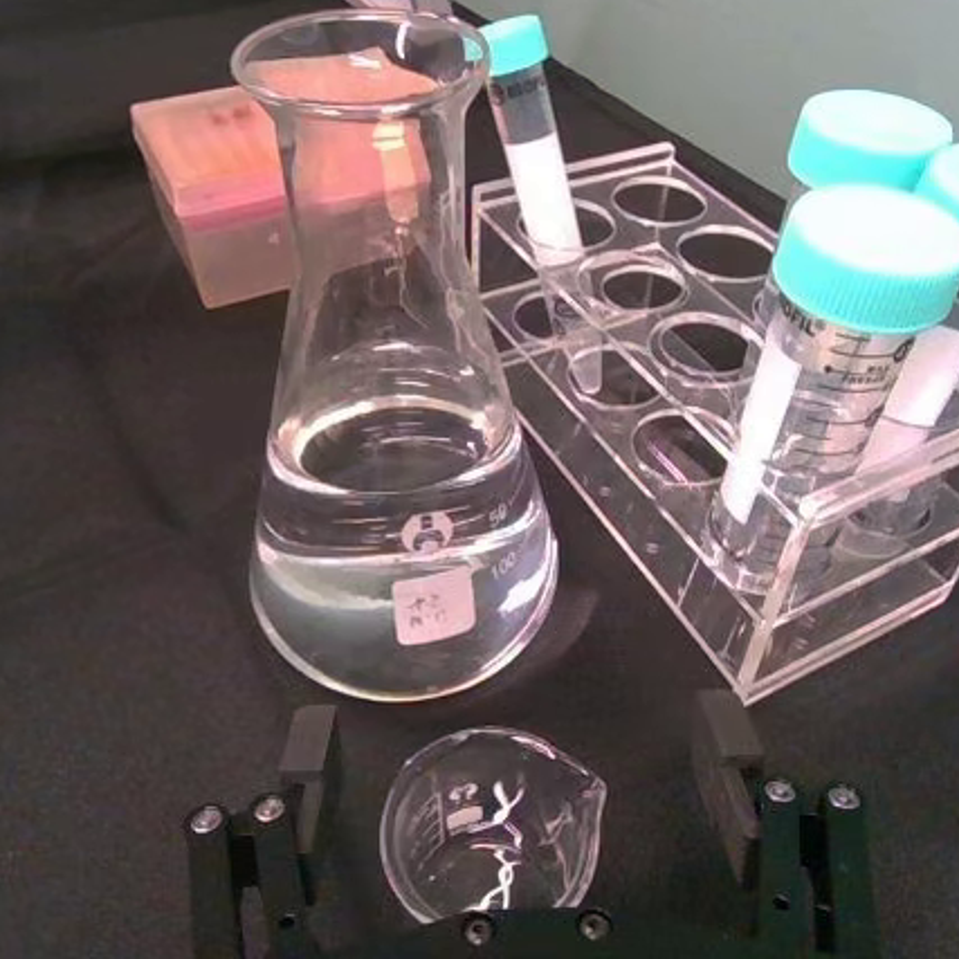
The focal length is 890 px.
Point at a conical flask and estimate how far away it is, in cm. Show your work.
Position in the image: (403, 560)
Endpoints: (383, 12), (409, 699)
Size in pixels = sqrt((409 - 383)^2 + (699 - 12)^2) = 687 px
Real size ≈ 15.8 cm
Distance = focal length * real size / size in pixels = 890 * 15.8 / 687 = 20.5 cm
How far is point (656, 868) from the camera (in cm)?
19.9
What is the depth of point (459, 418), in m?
0.192
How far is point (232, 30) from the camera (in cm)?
58.5
